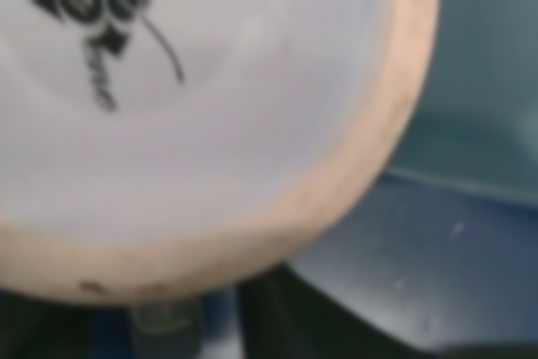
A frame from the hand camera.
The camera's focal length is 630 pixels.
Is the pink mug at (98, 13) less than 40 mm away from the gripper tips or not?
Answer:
no
